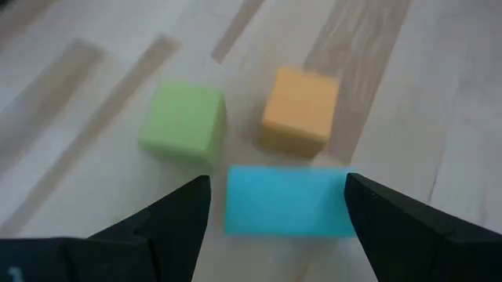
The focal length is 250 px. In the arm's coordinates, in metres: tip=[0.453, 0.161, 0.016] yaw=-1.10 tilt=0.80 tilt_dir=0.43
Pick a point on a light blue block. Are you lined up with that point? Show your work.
Light blue block: pixel (286, 201)
Going straight down, the gripper lands at: (279, 186)
Offset right in the image ~ 0.002 m
Offset up in the image ~ -0.007 m
Image right, in the arm's axes = (cos(yaw), sin(yaw)) = (cos(-1.10), sin(-1.10)) = (0.454, -0.891)
Image up, in the arm's axes = (-sin(yaw), cos(yaw)) = (0.891, 0.454)
Move = offset right * image right + offset up * image up = 0.002 * (0.454, -0.891) + (-0.007) * (0.891, 0.454) = (-0.005, -0.005) m
Target = tip + move = (0.453, 0.161) + (-0.005, -0.005) = (0.448, 0.156) m
Length of the move = sqrt((-0.005)**2 + (-0.005)**2) = 0.007 m
Lined up (within 0.02 m)? 0.007 < 0.02, so yes
